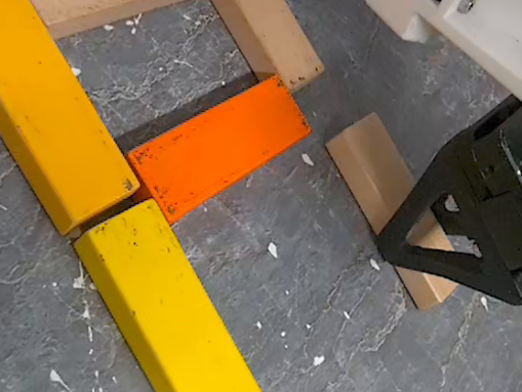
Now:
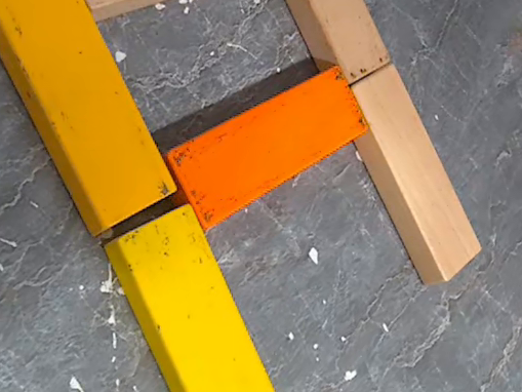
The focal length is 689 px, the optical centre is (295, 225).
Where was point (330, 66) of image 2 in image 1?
[271, 76]
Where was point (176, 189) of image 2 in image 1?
[140, 185]
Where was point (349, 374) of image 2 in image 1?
[317, 359]
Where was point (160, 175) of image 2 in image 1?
[124, 173]
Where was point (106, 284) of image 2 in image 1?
[77, 281]
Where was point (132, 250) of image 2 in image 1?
[103, 242]
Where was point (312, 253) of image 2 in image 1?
[271, 248]
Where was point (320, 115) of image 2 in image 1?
[266, 119]
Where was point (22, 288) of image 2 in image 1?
out of view
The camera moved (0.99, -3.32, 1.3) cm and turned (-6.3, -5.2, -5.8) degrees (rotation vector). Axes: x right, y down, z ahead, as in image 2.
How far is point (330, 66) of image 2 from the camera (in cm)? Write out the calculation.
Match in image 1: (271, 76)
Lens distortion: small, but non-square pixels can throw off triangulation
Depth by eye ≈ 28.8 cm
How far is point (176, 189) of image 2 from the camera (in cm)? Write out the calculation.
Match in image 1: (140, 185)
Lens distortion: small
Without the rotation = (140, 185) rotated by (6.3, 5.2, 5.8) degrees = (211, 97)
Disparity in y = 97 - 189 = -92 px
Pixels from centre = 97 - 225 = -128 px
Depth = (focal length × move down - pixels from centre × move ahead) / disparity = (689 × (-3.32) - (-128) × 1.3) / (-92) = (-2287.48 - (-166.4)) / (-92) = -2121.08 / (-92) = 23.1 cm
